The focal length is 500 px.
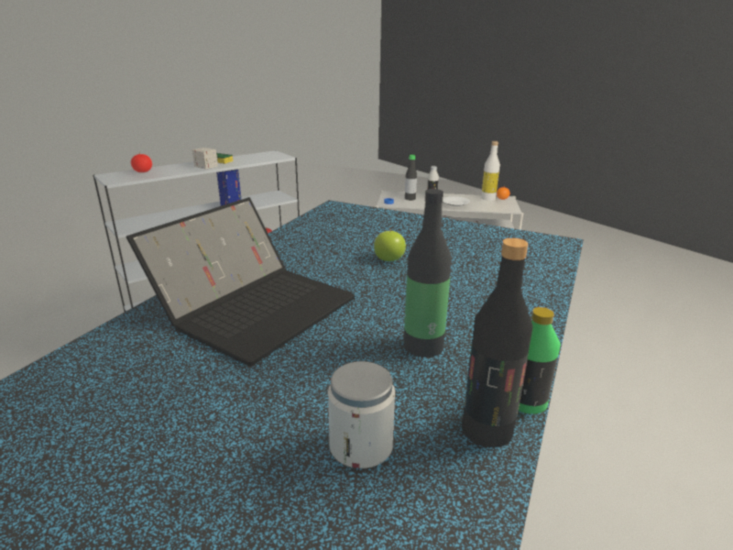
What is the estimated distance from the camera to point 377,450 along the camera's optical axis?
0.67m

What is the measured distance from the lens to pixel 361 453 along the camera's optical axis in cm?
66.1

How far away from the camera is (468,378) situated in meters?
0.71

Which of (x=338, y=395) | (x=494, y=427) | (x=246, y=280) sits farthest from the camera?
(x=246, y=280)

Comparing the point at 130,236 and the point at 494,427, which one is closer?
the point at 494,427

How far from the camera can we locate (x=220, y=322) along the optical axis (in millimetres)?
994

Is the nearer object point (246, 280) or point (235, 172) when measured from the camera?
point (246, 280)

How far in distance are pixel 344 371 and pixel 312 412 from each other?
14.2cm

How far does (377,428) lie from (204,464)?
0.24 metres

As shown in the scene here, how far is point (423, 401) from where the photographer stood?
804 millimetres

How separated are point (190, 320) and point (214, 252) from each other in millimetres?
168

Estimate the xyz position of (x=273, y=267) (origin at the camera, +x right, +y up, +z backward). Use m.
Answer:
(-0.222, 0.019, -1.194)

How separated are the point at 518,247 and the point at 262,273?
0.70 m

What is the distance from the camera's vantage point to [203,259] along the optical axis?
3.504ft

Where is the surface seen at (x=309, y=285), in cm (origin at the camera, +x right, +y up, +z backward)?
(-13.1, -2.4, -114.3)

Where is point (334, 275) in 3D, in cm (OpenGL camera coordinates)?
(-7.7, -0.1, -122.2)

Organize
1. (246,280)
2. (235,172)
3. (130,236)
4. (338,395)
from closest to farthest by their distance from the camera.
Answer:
(338,395)
(130,236)
(246,280)
(235,172)

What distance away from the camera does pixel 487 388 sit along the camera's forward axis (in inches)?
26.61

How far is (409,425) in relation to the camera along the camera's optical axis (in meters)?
0.76

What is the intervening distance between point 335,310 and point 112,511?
0.55 metres

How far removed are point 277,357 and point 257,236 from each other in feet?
1.24

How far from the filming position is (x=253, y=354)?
898 millimetres

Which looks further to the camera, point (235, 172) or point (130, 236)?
point (235, 172)
